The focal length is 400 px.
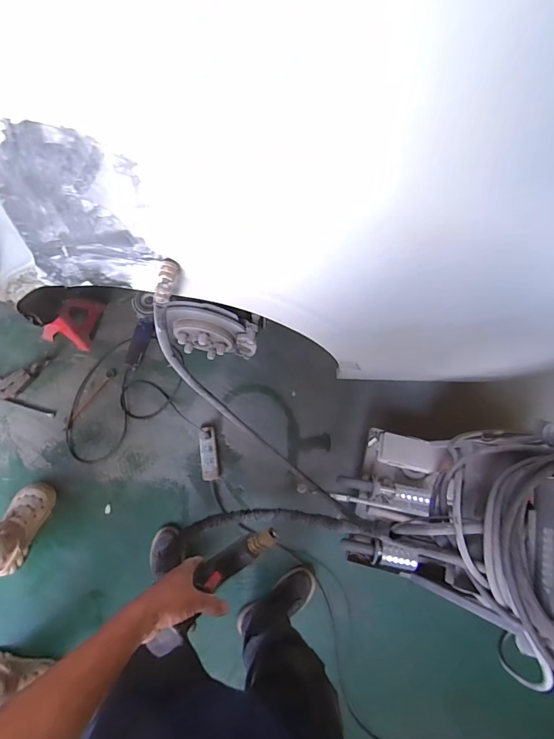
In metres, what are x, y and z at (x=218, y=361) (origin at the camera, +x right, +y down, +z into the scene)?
(-0.210, -0.029, 1.452)

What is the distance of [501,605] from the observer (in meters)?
0.67

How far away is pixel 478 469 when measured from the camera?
2.470 ft

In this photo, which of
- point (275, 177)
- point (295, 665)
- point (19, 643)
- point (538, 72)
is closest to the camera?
point (538, 72)

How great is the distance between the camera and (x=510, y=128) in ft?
2.37

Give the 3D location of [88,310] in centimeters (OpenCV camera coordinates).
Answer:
(-68.0, -21.4, 145.0)

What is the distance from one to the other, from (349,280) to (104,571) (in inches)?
46.68

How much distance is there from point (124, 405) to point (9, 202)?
961 mm

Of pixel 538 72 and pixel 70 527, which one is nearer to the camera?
pixel 538 72

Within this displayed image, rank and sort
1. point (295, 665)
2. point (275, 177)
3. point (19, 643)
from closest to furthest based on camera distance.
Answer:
point (295, 665) → point (275, 177) → point (19, 643)

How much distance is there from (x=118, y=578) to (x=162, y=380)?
0.65m

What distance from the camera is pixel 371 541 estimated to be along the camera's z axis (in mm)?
1181

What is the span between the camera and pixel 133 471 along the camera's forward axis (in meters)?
1.36

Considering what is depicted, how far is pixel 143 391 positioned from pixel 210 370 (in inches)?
9.69

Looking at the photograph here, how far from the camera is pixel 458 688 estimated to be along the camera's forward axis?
1.32 m

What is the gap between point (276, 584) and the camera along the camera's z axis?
127.8cm

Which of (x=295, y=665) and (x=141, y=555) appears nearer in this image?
(x=295, y=665)

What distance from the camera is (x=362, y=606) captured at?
1349 mm

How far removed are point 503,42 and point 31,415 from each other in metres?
1.55

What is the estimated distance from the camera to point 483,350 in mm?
1306

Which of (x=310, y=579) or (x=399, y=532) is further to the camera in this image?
(x=310, y=579)

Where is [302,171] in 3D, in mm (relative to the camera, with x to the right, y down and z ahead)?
(64, -492, 996)

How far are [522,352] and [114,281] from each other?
3.618 feet
